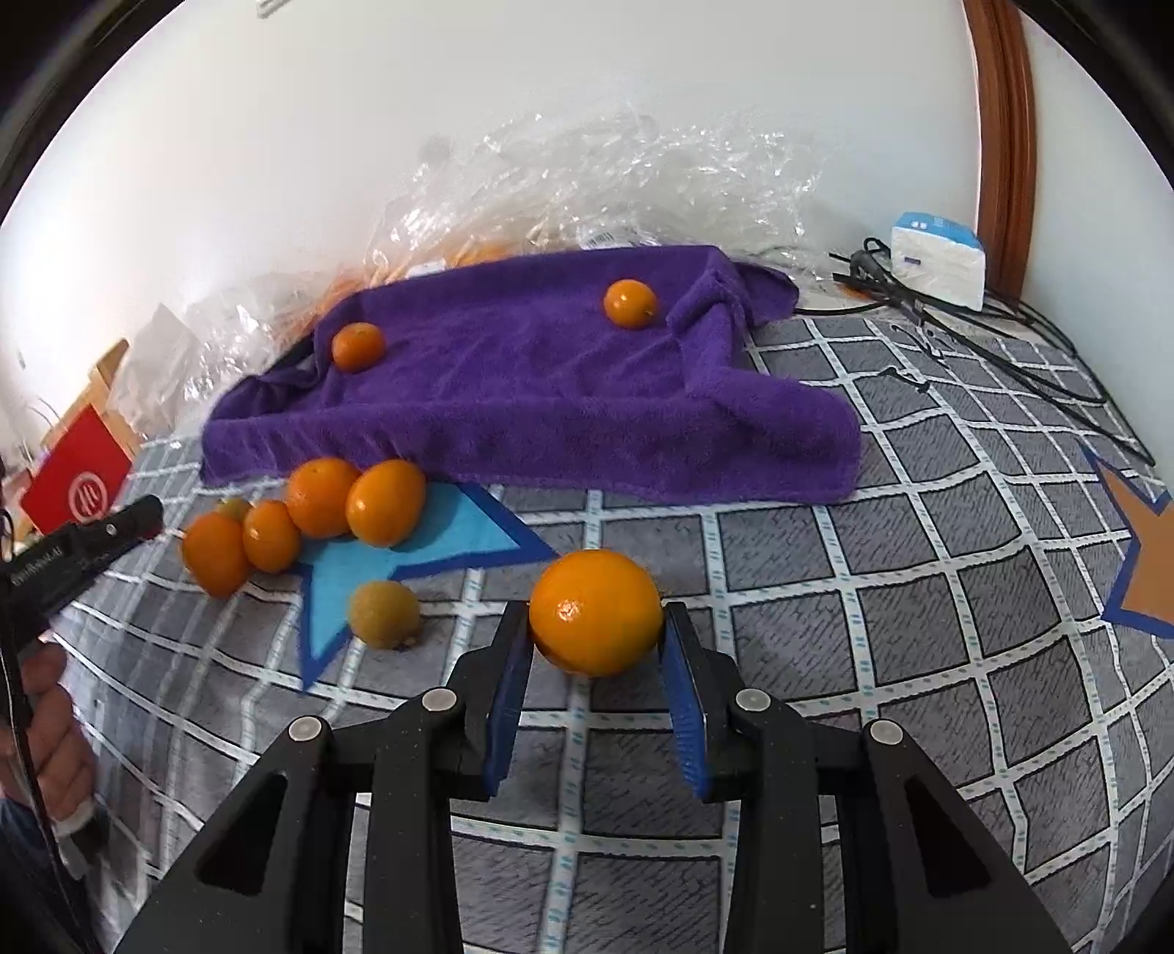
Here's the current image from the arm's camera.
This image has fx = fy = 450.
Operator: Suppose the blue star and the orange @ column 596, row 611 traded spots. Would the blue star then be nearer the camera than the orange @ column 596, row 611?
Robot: yes
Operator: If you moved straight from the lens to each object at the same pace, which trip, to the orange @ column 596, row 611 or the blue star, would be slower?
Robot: the blue star
